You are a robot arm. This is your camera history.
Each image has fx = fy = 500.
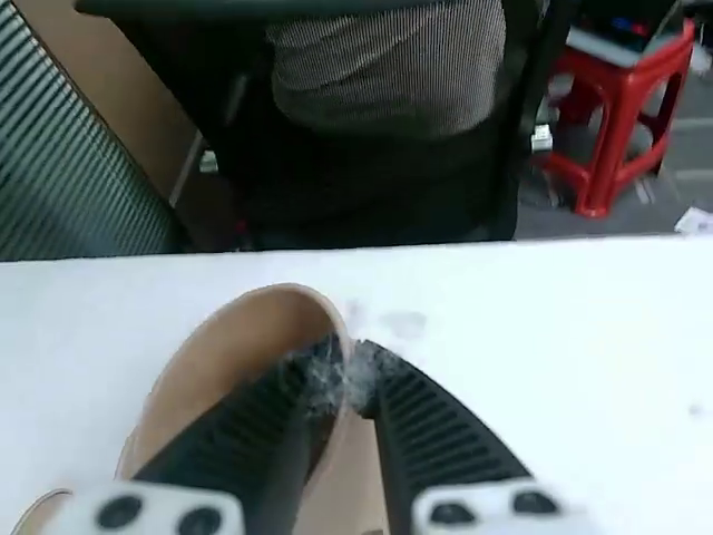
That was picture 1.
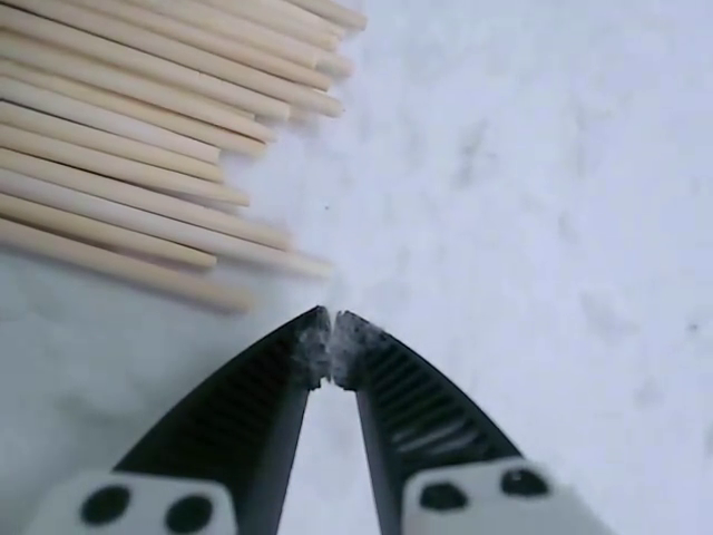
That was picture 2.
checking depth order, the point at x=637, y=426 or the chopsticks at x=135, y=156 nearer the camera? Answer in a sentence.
The nearer one is the chopsticks at x=135, y=156.
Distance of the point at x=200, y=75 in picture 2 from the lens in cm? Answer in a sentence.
It's 14.7 cm away.
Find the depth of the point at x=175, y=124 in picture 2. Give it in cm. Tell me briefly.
About 14.5 cm.
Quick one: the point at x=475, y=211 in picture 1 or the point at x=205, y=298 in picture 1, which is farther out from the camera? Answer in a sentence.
That's the point at x=475, y=211 in picture 1.
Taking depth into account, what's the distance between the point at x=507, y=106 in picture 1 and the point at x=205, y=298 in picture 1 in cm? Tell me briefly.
Straight line: 42.8 cm.
